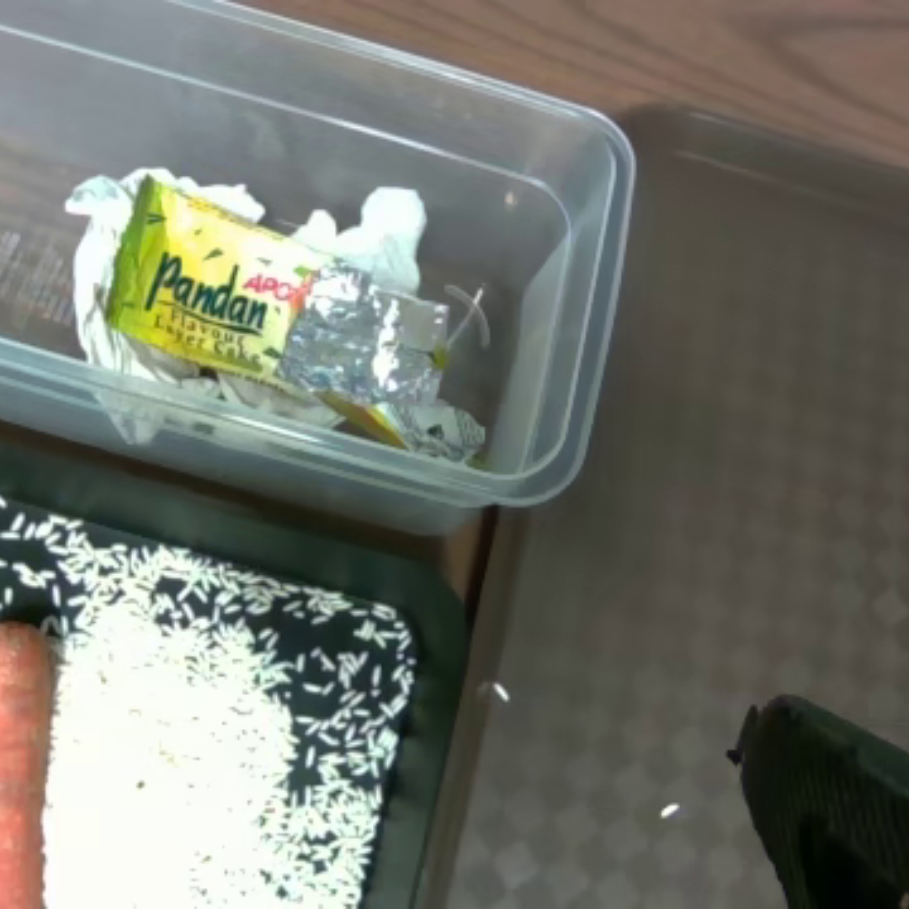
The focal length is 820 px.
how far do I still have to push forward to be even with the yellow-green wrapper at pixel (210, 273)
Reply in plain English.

Moving straight along its axis, the tool tip reaches the level of the yellow-green wrapper at pixel (210, 273) after 8.2 in.

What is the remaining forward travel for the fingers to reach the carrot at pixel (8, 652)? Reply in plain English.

Looking down the gripper's axis, the fingertips are behind the carrot at pixel (8, 652) by 5.2 in.

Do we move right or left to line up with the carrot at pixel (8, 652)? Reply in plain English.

With the gripper as reference, the carrot at pixel (8, 652) sits to the left.

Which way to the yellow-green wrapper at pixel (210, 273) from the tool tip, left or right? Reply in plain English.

To line up with the yellow-green wrapper at pixel (210, 273), the gripper must shift left.

